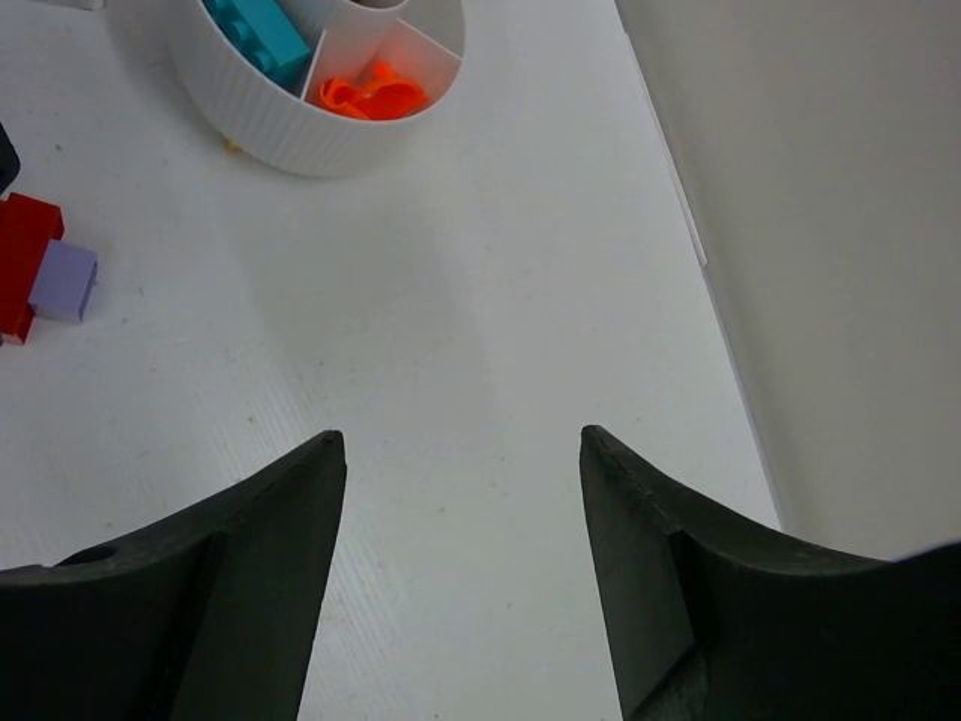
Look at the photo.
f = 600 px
- If pixel rows were numbered from the bottom of the photo upward, which of the lilac brick at (68, 269) or the teal brick at (256, 26) would sit on a lower-numbered row?
- The lilac brick
- Name the side of the teal brick at (256, 26) where the lilac brick at (68, 269) isn't, left or right.
- Right
- Counting sideways only, which of the teal brick at (256, 26) or the lilac brick at (68, 269) sits farther from the left side of the frame?
- The teal brick
- A curtain is lowered over the photo from its top edge. Which of the teal brick at (256, 26) or the lilac brick at (68, 269) gets covered first?
- The teal brick
